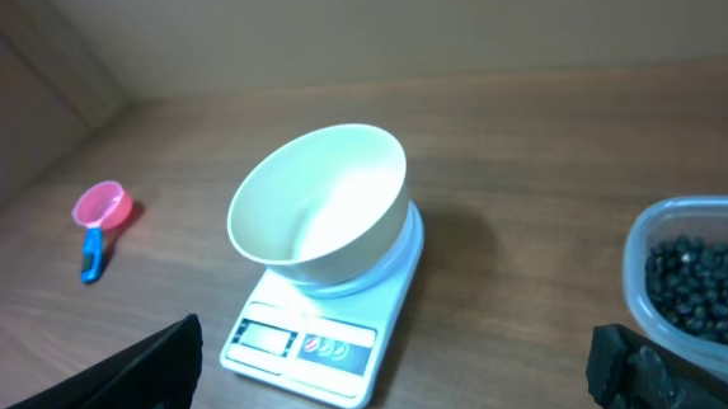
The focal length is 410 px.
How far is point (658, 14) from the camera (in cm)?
47.2
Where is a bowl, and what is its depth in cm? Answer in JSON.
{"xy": [320, 201], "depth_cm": 43.6}
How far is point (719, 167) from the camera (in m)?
0.38
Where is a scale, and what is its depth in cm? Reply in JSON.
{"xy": [311, 332], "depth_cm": 35.8}
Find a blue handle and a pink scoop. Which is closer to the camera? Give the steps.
Blue handle: pixel (94, 241), depth ≈ 55.3 cm
Pink scoop: pixel (103, 207), depth ≈ 62.0 cm
Compare the depths: 55.3 < 62.0
Closer to the camera: blue handle
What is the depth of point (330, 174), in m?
0.44
